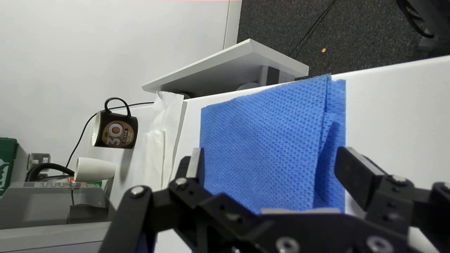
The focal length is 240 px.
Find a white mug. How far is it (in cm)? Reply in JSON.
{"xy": [94, 169], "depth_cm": 69.6}
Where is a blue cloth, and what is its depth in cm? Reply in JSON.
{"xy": [272, 132], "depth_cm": 21.5}
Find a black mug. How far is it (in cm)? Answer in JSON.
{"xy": [114, 132], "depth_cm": 57.4}
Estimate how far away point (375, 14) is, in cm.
106.4
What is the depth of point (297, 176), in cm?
18.1
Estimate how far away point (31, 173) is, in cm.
100.8
